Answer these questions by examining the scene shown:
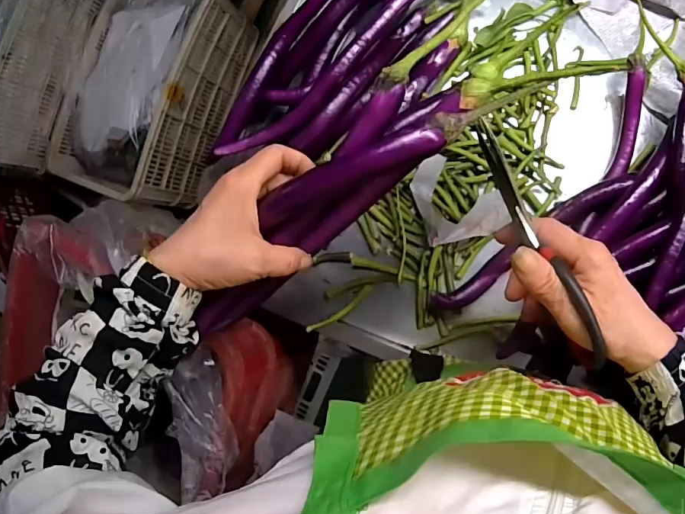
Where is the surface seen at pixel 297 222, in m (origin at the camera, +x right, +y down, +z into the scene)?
(-0.035, -0.026, 0.359)

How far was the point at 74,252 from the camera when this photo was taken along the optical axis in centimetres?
54.7

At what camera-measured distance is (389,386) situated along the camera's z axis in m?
0.50

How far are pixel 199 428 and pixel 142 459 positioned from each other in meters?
0.51

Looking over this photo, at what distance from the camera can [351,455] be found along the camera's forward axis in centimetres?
22.7

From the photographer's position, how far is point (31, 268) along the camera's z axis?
593mm

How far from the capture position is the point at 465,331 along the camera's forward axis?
0.50m

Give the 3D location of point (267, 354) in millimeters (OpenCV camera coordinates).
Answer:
(-98, 122, 588)

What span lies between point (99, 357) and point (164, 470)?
0.67m

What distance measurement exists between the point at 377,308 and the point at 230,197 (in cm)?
25.0

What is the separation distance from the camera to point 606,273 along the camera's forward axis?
0.27 meters

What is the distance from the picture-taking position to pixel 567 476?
0.665 ft

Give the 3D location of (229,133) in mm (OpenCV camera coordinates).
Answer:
(-133, -139, 514)

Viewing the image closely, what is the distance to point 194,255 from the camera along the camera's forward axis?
12.61 inches

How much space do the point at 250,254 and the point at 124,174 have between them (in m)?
1.02

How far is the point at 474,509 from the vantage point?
0.607 feet

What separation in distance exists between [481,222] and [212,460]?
0.40m
